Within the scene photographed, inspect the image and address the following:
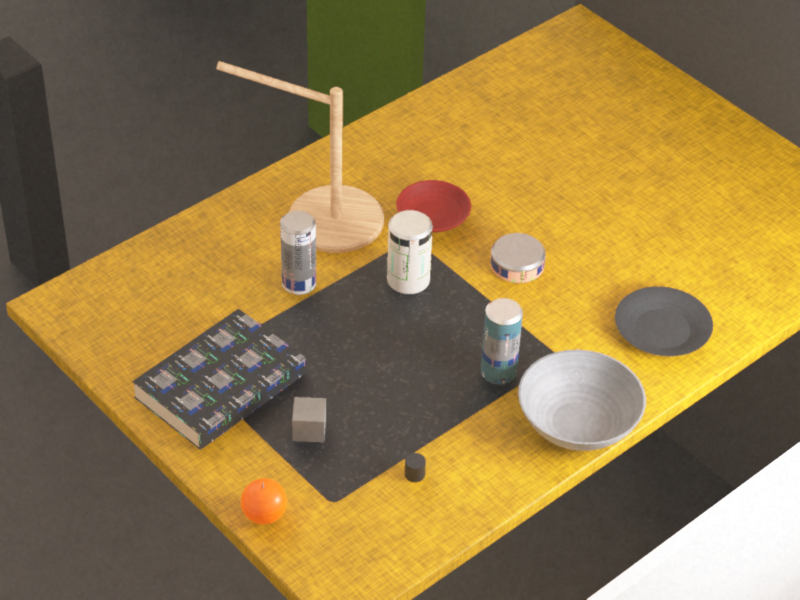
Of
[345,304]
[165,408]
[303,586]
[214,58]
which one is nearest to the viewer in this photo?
[303,586]

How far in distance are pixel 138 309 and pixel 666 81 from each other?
1.046m

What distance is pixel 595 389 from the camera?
2713 millimetres

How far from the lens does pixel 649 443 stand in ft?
12.532

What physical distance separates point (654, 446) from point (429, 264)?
3.734 ft

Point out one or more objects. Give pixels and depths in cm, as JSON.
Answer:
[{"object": "can", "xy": [501, 341], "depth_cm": 266.6}]

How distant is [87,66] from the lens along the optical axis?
4661mm

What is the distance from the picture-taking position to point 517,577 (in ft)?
11.712

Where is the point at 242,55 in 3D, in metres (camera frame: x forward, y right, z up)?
(4.709, -0.400, 0.621)

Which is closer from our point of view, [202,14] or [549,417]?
[549,417]

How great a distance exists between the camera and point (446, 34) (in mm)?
4792

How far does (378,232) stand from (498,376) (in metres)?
0.366

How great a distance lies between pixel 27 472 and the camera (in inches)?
146.65

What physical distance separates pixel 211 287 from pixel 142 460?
0.980 meters

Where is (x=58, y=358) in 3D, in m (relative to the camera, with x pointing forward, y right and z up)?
(2.760, -0.508, -0.087)

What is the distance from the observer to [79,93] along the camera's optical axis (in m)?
4.584

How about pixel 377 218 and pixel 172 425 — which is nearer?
pixel 172 425

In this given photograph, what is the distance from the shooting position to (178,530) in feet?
11.911
